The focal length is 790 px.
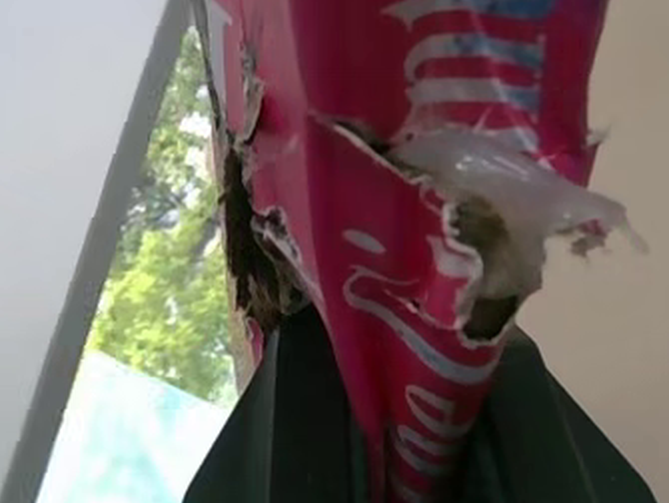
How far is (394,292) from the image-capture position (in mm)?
60

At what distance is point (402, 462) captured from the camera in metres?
0.07

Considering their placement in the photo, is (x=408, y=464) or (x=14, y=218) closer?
(x=408, y=464)

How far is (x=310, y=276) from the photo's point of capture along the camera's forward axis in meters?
0.07

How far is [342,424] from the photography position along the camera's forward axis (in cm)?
6.4

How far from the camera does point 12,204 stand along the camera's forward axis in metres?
0.68

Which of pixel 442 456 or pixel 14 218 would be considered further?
pixel 14 218

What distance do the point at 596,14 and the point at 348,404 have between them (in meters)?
0.04

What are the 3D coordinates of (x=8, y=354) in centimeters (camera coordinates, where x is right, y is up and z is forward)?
(-28.8, -9.1, 68.6)

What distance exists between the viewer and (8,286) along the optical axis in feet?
2.23

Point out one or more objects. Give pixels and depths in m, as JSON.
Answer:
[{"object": "torn pink cover", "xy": [438, 70], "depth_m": 0.060}]

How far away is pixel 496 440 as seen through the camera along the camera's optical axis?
0.06 meters

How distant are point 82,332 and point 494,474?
0.71 metres

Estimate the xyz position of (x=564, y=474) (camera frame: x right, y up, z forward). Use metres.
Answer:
(0.018, -0.017, 0.061)

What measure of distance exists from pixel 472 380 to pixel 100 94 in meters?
0.70

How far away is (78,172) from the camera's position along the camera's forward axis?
70.4cm
